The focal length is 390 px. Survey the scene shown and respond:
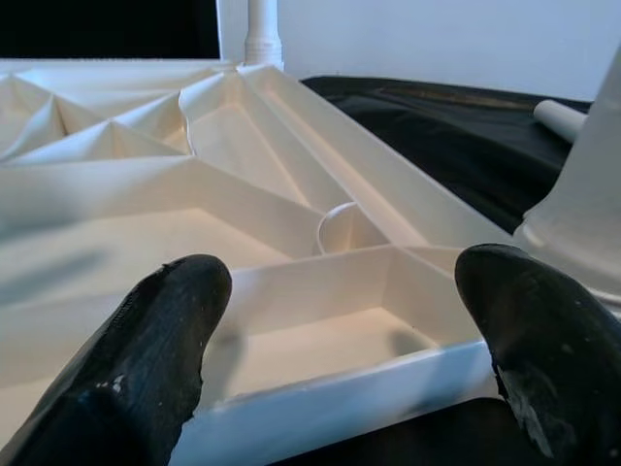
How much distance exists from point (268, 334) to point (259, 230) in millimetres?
60

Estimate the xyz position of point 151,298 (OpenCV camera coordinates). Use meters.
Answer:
(-0.029, 0.013, 0.071)

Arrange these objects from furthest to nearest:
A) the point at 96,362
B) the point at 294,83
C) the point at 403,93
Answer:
the point at 403,93, the point at 294,83, the point at 96,362

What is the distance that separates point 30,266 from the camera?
0.155 m

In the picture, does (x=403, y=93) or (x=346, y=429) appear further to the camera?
(x=403, y=93)

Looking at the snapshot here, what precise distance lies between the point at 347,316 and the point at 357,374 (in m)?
0.048

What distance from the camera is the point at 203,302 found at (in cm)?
8.4

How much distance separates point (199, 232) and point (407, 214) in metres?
0.104

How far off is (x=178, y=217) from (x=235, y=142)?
0.372 ft

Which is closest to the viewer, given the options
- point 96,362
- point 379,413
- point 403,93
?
point 96,362

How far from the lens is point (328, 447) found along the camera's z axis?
112 mm

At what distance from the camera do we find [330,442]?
4.36 inches

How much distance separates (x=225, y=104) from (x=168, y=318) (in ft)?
1.138

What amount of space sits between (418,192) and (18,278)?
17.6cm

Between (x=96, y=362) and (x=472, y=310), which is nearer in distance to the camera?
(x=96, y=362)

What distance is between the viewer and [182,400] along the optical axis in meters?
0.072

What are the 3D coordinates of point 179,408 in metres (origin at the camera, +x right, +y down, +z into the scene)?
(-0.024, 0.032, 0.070)

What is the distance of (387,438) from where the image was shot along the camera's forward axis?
117 millimetres

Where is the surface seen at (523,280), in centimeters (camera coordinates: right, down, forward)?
(4.1, 1.0, 7.6)

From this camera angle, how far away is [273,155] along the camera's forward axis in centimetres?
27.6

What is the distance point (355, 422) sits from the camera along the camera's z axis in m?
0.112

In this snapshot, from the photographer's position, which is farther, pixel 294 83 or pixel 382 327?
pixel 294 83

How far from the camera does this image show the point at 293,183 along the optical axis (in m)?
0.243
